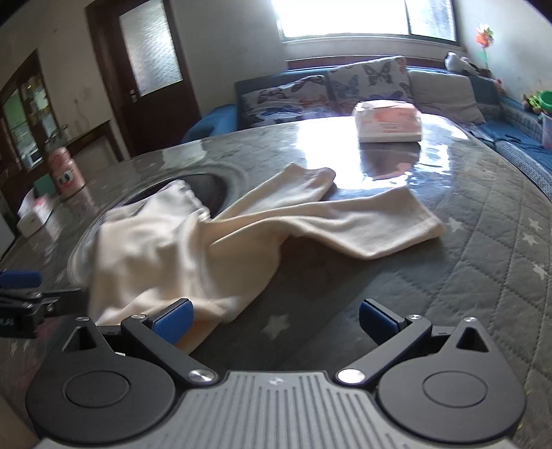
Pixel (366, 64) nearer to the lens than pixel (454, 124)? (Y/N)
N

Pixel (68, 231) nearer to the lens than pixel (105, 150)? (Y/N)
Y

Pixel (463, 384) nearer to the lens than pixel (485, 250)? (Y/N)
Y

Quick one: depth of pixel (240, 198), in cm?
Somewhere near 33.7 cm.

